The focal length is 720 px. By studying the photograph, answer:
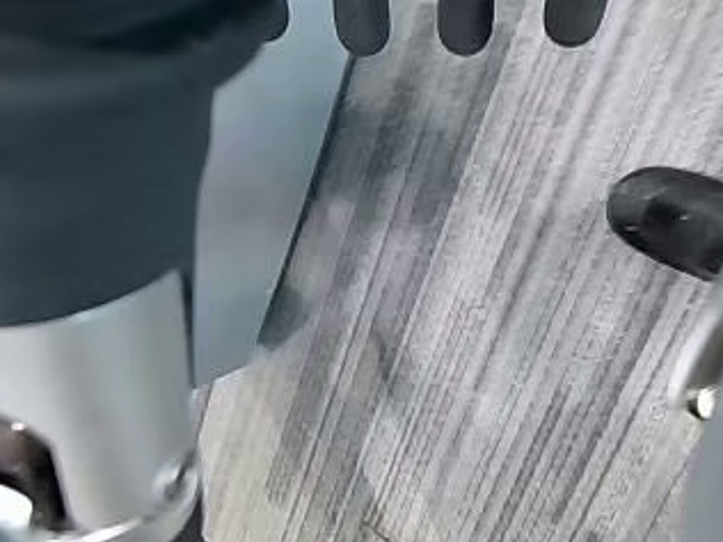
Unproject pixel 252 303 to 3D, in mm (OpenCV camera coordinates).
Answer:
(-94, 27, 643)

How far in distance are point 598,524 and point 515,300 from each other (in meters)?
0.181

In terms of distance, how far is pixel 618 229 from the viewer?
1.663 ft

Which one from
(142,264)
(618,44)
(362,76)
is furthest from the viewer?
(362,76)

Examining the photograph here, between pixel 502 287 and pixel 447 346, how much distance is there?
0.074 meters

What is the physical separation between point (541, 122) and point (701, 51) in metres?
0.119

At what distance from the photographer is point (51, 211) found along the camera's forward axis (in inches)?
2.23

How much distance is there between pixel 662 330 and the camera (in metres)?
0.501

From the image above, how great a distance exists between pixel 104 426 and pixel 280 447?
2.233ft

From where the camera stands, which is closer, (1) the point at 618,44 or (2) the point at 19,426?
(2) the point at 19,426

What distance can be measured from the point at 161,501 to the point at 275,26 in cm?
5.3

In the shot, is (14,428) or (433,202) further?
(433,202)

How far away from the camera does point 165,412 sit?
0.077 meters

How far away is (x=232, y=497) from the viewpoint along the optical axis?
780mm

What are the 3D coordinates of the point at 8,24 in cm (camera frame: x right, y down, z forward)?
(-2.2, -1.5, 4.6)

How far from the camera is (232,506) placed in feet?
2.567

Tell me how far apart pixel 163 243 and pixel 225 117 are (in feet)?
1.474

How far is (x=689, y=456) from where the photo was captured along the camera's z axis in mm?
505

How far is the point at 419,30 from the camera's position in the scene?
57.3 cm

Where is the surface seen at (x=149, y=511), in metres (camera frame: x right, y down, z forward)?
(-0.023, 0.026, 0.083)

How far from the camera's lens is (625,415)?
52.7 cm

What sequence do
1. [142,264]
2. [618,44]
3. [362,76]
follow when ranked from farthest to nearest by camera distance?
[362,76]
[618,44]
[142,264]

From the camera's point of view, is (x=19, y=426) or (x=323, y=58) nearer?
(x=19, y=426)
